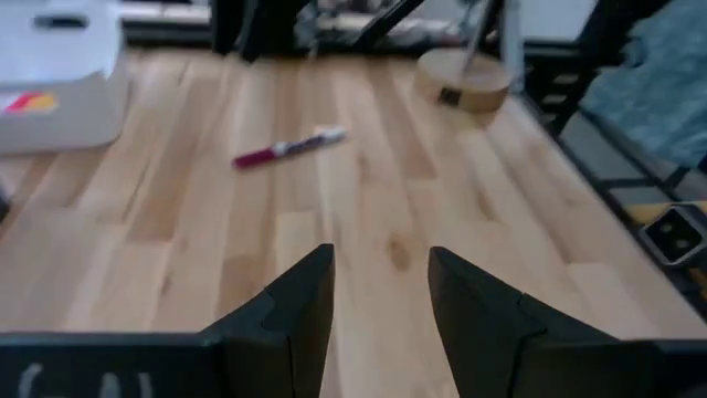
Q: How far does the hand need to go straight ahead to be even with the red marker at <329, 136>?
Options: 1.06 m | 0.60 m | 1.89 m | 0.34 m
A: 0.34 m
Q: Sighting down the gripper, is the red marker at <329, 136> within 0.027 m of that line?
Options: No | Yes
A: No
